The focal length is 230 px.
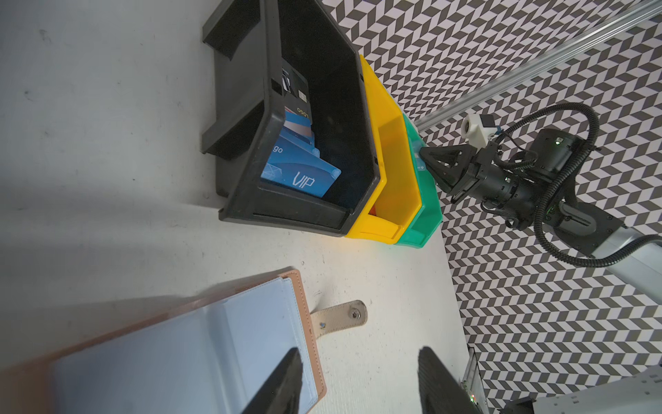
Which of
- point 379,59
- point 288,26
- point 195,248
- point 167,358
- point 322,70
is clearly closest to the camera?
point 167,358

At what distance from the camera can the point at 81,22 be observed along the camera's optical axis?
0.12m

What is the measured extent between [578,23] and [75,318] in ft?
3.28

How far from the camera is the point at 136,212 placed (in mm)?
125

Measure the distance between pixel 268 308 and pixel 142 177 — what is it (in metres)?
0.11

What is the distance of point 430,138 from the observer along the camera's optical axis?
0.85 m

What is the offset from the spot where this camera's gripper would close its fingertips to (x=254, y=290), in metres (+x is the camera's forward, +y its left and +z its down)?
(0.070, 0.068, -0.004)

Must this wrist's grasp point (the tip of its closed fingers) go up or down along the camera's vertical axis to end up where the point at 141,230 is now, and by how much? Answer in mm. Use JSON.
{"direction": "up", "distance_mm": 46}

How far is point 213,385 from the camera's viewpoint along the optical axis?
135mm

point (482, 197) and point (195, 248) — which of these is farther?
point (482, 197)

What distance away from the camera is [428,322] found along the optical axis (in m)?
0.47

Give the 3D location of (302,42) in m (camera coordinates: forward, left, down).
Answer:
(0.226, 0.046, -0.164)

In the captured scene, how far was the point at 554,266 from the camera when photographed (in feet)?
2.16

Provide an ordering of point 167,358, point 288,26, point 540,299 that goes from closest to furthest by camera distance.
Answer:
1. point 167,358
2. point 288,26
3. point 540,299

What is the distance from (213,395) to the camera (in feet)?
0.44

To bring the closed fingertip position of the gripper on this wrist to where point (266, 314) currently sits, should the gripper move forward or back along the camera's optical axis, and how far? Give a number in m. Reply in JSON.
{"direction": "forward", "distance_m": 0.072}

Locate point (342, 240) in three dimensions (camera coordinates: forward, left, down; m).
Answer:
(0.286, 0.008, 0.023)

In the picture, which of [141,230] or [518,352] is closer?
[141,230]

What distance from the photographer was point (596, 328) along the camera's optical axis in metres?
0.60

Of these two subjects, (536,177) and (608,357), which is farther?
(608,357)

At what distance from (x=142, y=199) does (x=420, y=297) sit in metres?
0.45

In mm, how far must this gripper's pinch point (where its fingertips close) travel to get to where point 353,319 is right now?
126

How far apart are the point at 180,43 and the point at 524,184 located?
16.92 inches

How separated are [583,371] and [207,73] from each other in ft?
3.19

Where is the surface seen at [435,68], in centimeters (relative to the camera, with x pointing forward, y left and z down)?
(62.4, -23.3, -38.7)

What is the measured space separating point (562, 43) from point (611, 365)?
812mm

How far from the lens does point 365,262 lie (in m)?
0.32
